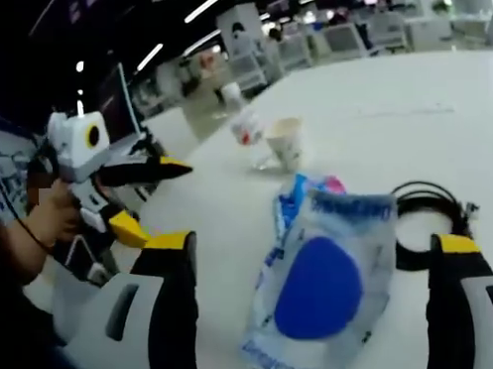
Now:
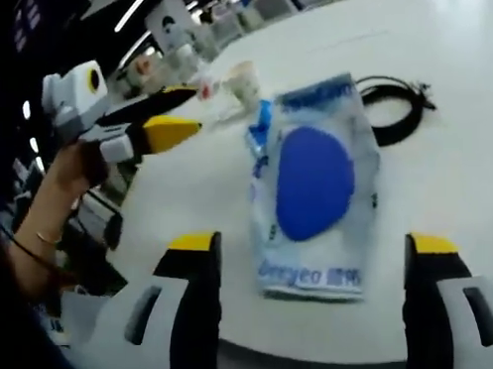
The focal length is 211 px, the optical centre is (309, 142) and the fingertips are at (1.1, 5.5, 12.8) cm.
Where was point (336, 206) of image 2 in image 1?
[332, 325]
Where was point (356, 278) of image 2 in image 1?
out of view
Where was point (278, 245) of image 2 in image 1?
[268, 333]
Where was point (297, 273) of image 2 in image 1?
[274, 362]
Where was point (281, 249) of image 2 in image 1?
[269, 337]
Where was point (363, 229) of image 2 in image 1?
[348, 356]
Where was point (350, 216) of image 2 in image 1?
[341, 339]
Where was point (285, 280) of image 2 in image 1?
[262, 363]
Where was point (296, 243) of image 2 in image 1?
[284, 338]
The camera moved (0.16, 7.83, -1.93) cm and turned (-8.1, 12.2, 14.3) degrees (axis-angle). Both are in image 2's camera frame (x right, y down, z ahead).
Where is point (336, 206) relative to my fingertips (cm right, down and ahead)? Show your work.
In image 1: (332, 325)
Lens distortion: too large to triangulate
Depth by eye: about 17.3 cm
Right of the camera: about 2.3 cm
Down from the camera: about 5.5 cm
Offset = (right, down, depth) - fingertips = (2.3, 5.5, 17.3) - (1.1, 5.5, 12.8) = (1.2, 0.0, 4.5) cm
Would the fingertips close on that exact spot? no
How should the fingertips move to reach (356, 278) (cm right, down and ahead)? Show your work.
In image 1: out of view, so can't triangulate
Depth by eye: about 13.8 cm
Right of the camera: about 3.7 cm
Down from the camera: about 10.7 cm
Offset = (right, down, depth) - fingertips = (3.7, 10.7, 13.8) - (1.1, 5.5, 12.8) = (2.6, 5.2, 1.0) cm
Would the fingertips close on that exact spot? no
